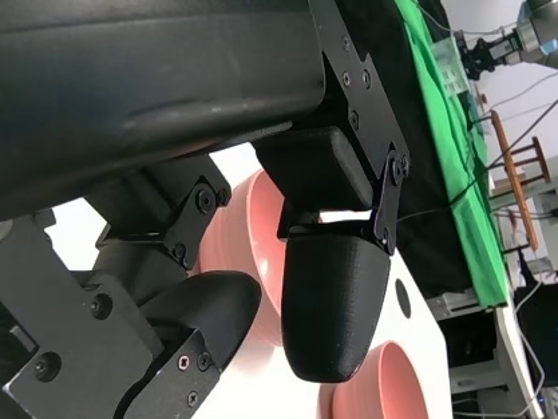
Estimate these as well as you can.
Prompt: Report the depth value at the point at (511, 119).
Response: I'd say 90.5 in.

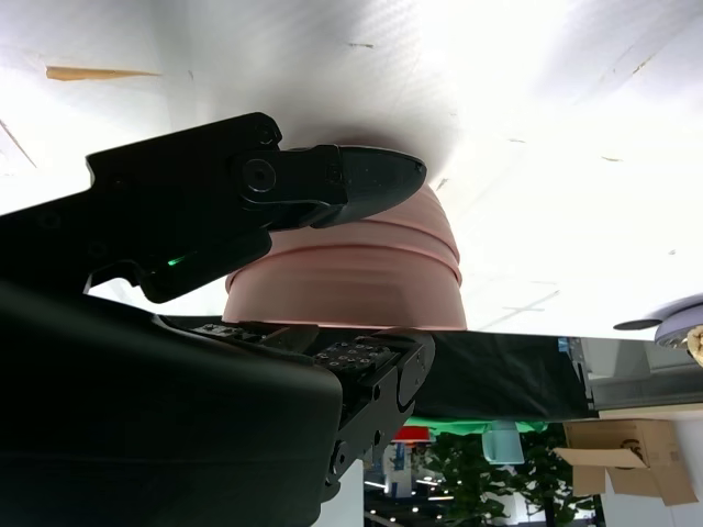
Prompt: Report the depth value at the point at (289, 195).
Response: I'd say 3.8 in.

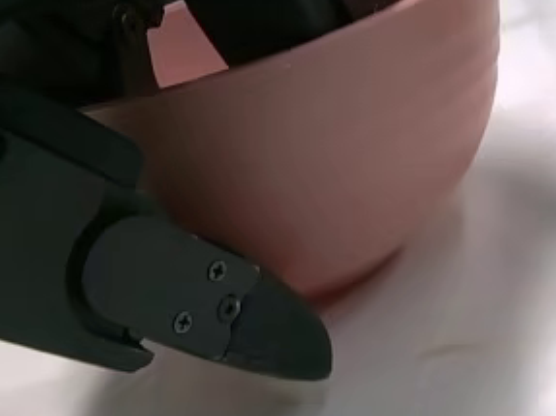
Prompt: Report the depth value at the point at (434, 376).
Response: I'd say 5.5 in.

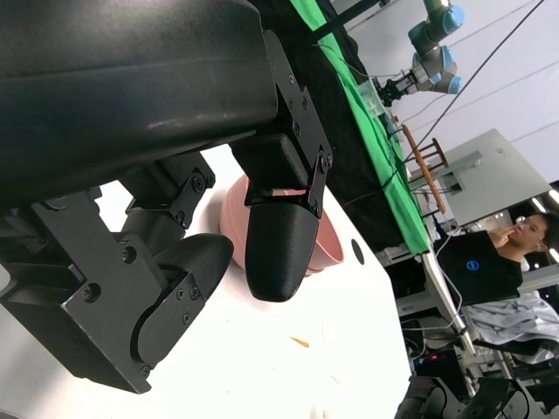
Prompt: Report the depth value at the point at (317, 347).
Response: I'd say 15.9 in.

